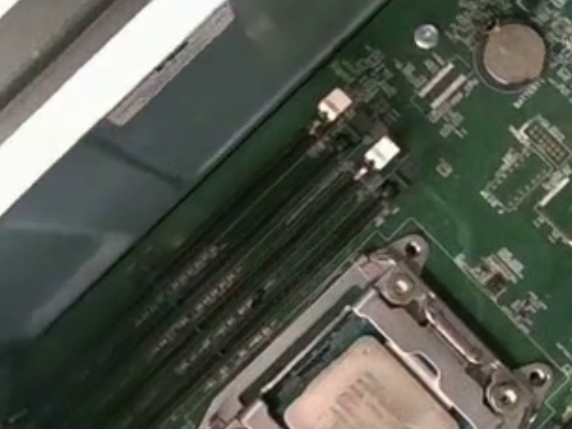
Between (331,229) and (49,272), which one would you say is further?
(331,229)

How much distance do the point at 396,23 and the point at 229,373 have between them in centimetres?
12.6

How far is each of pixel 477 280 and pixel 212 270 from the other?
84 millimetres

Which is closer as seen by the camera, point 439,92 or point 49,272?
point 49,272

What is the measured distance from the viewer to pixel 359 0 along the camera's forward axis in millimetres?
213

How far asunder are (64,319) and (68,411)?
0.096 feet

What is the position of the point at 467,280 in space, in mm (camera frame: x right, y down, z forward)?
(58, 21, 239)

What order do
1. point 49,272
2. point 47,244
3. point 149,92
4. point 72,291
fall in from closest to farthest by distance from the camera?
1. point 149,92
2. point 47,244
3. point 49,272
4. point 72,291

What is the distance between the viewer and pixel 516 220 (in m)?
0.240

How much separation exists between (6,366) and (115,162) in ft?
0.374

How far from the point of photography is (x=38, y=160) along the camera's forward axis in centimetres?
9.3

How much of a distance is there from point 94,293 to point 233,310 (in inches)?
1.79

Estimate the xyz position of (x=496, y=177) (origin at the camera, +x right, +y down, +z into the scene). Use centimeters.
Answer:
(6.7, -1.2, 24.1)

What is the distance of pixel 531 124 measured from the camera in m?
0.241

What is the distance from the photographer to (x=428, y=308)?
0.764 ft

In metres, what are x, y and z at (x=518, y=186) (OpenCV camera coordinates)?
(0.074, -0.009, 0.240)

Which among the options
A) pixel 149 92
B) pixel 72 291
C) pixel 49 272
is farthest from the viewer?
pixel 72 291

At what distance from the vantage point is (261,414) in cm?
23.0

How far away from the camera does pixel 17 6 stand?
0.092 meters

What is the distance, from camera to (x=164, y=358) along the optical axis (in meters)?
0.239

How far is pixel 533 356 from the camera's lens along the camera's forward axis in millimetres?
238

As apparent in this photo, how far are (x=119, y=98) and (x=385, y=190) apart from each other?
151 millimetres
